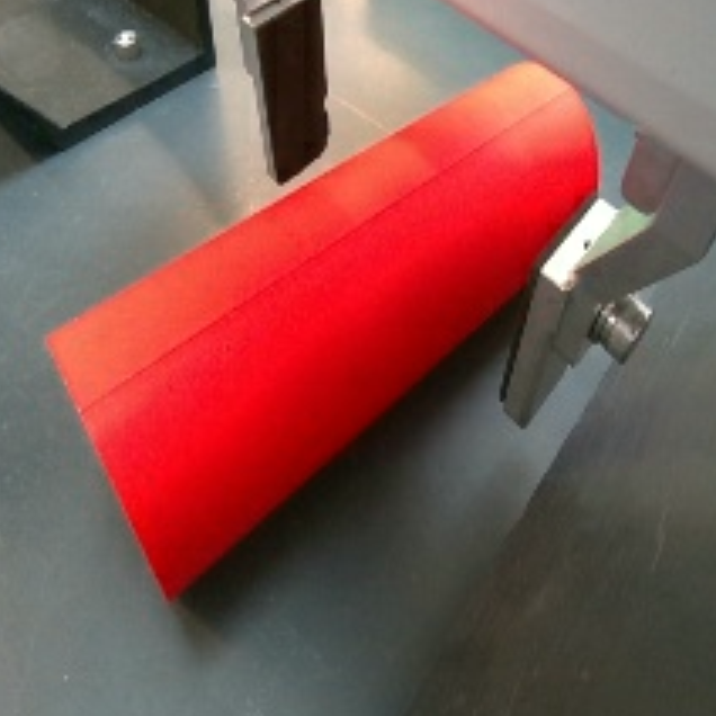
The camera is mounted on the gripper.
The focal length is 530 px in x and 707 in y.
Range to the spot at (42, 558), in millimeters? Its depth is about 131 millimeters.
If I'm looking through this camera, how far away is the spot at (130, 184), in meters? 0.21 meters, roughly.
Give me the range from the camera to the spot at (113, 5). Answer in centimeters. 27 centimeters.
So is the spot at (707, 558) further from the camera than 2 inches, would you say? Yes.
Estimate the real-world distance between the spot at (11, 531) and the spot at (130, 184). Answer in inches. approx 4 inches
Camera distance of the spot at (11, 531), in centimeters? About 13 centimeters.
